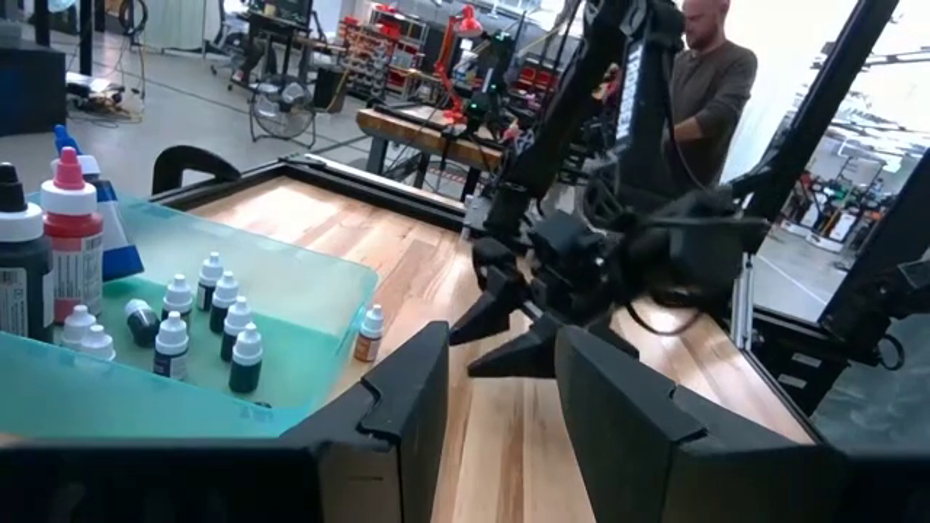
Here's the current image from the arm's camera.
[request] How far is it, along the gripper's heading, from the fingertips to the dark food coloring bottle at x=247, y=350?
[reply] 17.1 centimetres
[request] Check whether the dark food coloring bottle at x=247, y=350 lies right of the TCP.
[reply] nope
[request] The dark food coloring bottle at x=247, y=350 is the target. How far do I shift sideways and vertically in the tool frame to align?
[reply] 15.4 centimetres to the left and 10.0 centimetres down
